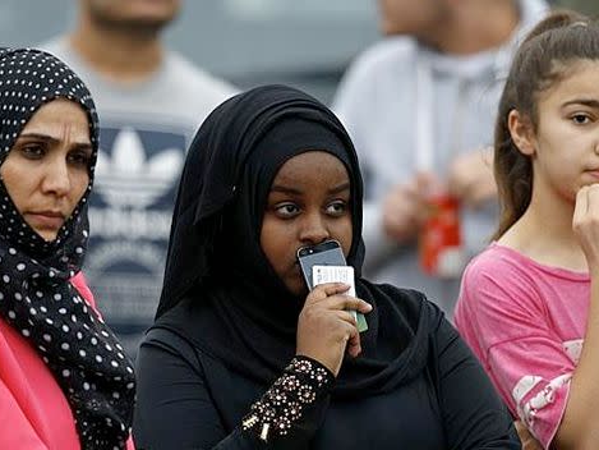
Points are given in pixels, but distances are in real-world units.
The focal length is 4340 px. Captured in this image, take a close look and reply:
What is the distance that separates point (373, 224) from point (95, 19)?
121 cm

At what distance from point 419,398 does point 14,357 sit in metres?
0.79

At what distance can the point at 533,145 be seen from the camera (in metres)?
8.72

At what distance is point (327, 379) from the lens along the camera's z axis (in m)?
7.54

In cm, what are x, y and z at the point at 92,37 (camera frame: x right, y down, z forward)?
(-62, -56, 1309)

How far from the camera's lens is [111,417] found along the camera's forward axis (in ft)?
24.8

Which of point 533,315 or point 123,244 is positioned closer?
point 533,315

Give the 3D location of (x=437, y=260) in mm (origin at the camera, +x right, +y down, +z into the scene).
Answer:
(388, 99, 12196)

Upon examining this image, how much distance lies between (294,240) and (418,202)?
15.2ft

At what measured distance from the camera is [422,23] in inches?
508

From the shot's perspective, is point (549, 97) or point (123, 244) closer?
point (549, 97)

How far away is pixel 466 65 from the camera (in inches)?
504

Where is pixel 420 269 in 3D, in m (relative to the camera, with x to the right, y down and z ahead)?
(0.35, 0.13, 12.53)

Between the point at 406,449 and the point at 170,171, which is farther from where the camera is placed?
the point at 170,171

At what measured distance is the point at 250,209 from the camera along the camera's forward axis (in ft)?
25.3

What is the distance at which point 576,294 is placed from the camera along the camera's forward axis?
8462mm

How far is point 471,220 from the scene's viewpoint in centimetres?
1245

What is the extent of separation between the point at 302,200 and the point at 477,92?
16.0 feet

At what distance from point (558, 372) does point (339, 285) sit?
0.73 metres

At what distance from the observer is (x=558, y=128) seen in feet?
28.0

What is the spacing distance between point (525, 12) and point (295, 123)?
18.5 ft
